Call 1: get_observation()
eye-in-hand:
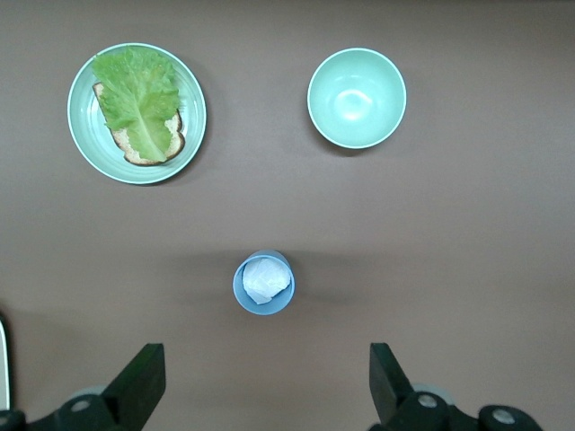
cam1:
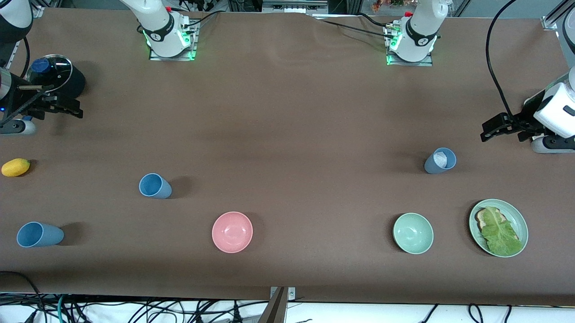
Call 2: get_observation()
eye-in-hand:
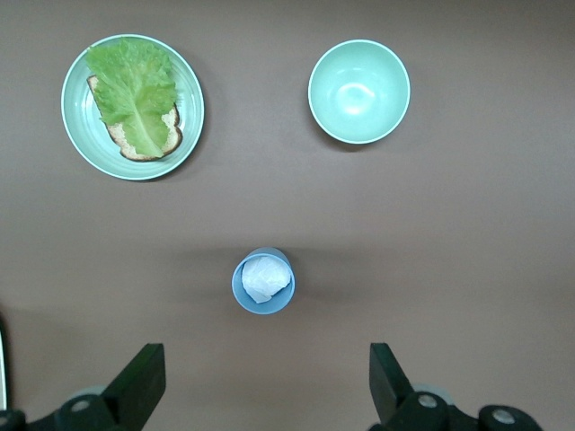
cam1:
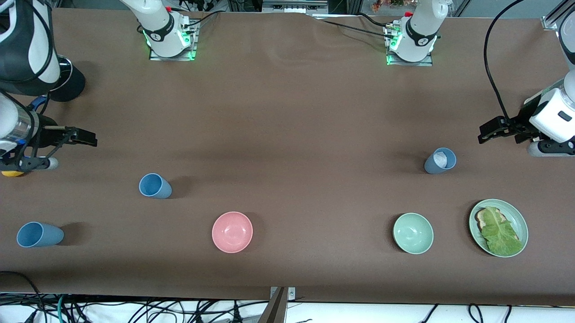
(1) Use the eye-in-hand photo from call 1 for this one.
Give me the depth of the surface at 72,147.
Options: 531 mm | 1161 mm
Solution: 531 mm
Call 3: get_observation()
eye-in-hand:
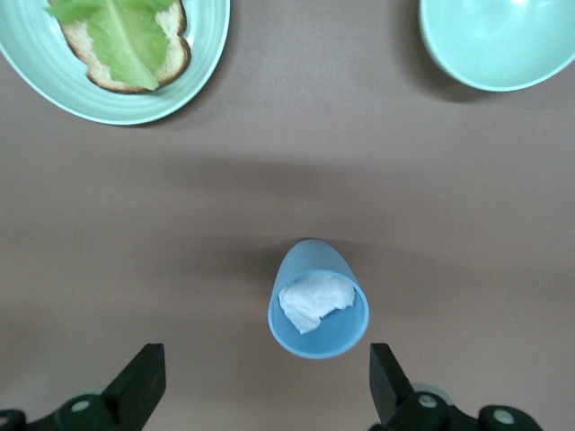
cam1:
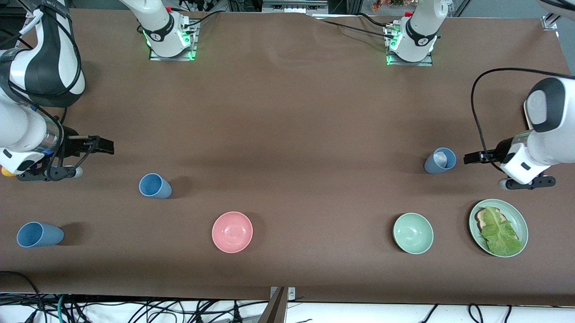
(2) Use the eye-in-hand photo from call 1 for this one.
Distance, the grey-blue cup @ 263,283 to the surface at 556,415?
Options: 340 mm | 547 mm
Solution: 547 mm
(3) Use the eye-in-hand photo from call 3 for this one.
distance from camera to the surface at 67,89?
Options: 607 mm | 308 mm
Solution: 308 mm
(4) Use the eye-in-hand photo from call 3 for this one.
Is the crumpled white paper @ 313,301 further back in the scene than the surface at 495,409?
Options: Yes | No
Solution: Yes
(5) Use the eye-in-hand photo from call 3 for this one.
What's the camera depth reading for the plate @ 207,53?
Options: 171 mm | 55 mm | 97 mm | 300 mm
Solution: 300 mm
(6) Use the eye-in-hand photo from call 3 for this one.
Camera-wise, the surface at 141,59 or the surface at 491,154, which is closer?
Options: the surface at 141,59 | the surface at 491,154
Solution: the surface at 141,59
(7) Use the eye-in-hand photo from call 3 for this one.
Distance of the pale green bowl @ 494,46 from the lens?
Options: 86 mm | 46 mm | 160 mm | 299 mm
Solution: 299 mm
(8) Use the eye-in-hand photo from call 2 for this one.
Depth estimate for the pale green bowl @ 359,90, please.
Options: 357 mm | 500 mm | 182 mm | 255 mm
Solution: 500 mm
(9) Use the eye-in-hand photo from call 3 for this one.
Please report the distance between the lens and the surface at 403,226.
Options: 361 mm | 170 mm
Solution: 361 mm
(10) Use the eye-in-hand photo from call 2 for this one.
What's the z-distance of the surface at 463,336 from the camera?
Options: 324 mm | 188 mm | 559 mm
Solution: 559 mm
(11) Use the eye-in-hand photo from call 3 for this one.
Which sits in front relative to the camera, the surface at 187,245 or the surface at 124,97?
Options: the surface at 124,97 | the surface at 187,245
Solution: the surface at 124,97
